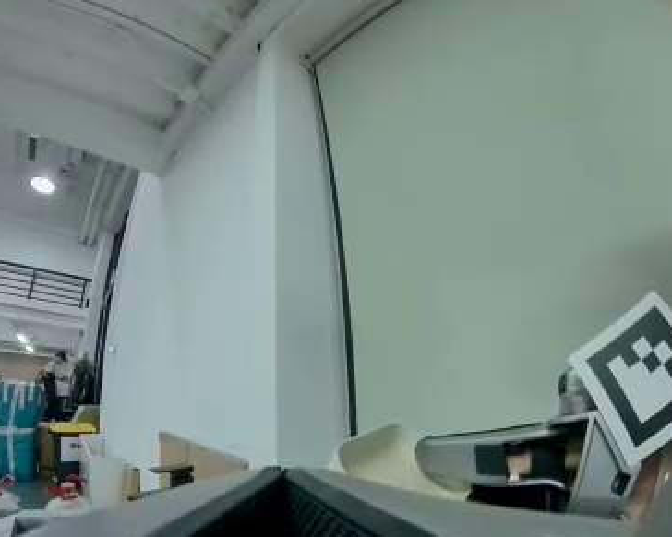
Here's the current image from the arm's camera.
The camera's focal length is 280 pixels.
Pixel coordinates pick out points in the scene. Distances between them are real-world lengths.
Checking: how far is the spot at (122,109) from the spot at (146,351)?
1.665 m
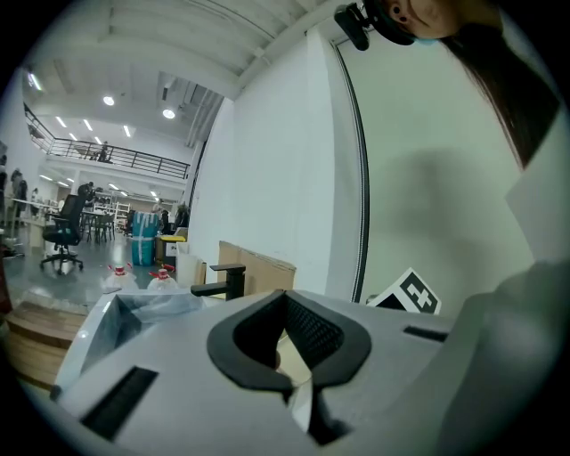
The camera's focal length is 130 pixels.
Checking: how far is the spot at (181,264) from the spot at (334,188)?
1.399 m
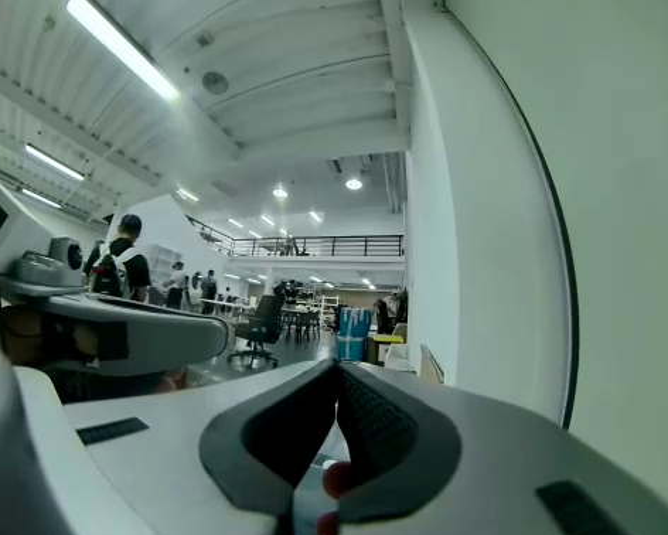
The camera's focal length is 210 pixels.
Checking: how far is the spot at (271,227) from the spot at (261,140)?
2.705 m
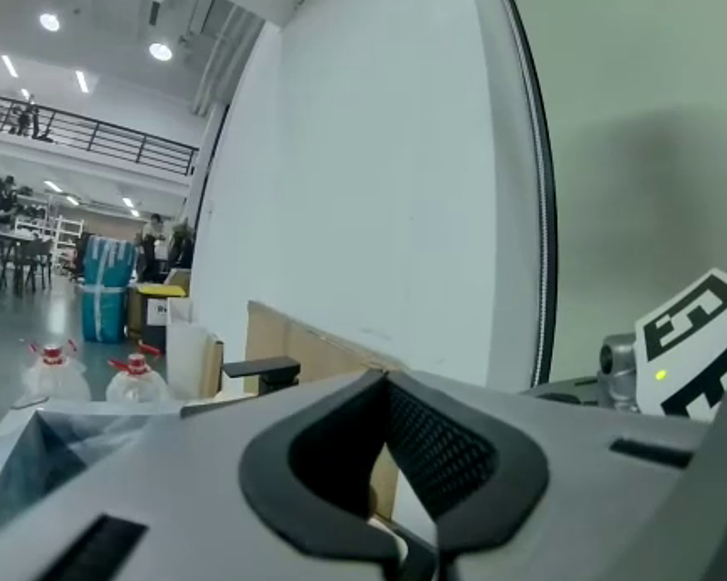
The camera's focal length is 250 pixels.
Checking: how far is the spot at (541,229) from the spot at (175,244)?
5.073 m
